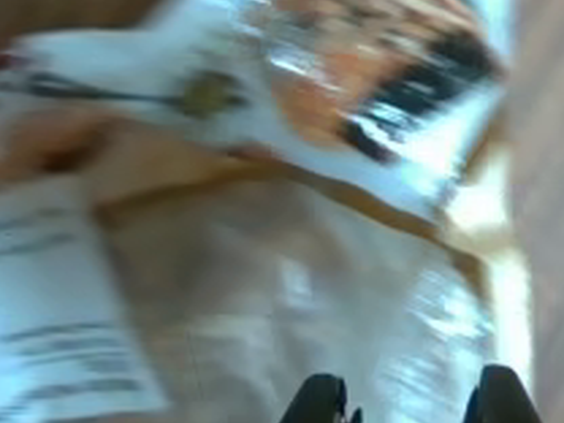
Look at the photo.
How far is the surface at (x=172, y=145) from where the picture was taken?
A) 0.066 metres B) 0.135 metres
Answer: B
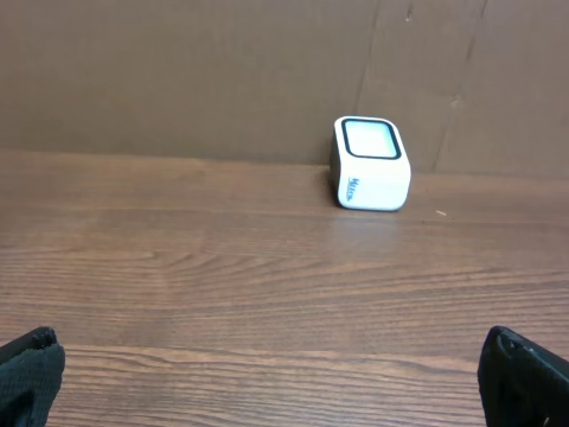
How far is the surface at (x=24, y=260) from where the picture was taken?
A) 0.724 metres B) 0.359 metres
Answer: B
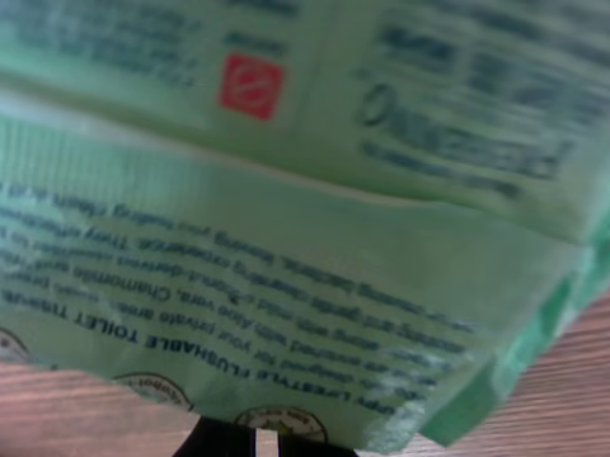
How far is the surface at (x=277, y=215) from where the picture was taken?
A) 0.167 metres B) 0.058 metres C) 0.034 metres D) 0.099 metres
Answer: B
